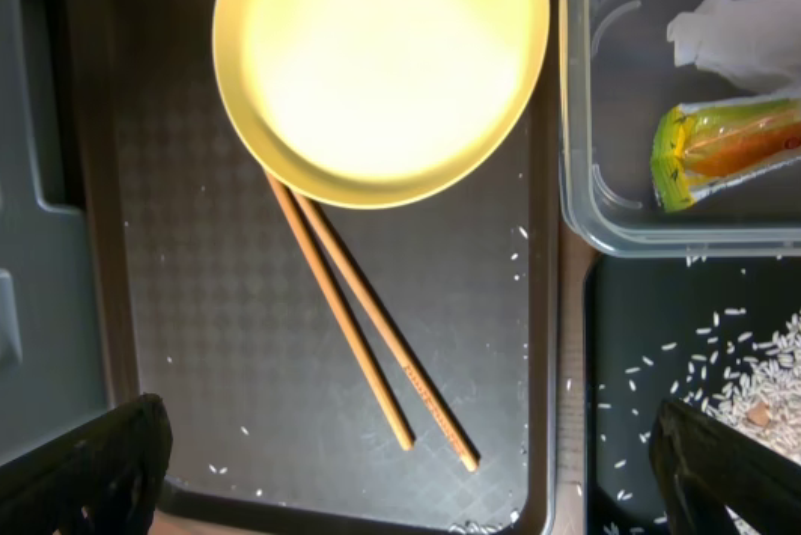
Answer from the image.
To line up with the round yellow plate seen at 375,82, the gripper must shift left.
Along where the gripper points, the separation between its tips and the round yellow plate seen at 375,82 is 22.2 cm.
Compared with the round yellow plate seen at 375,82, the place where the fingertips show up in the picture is lower.
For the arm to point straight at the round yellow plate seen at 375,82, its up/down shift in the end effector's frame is 4.9 cm up.
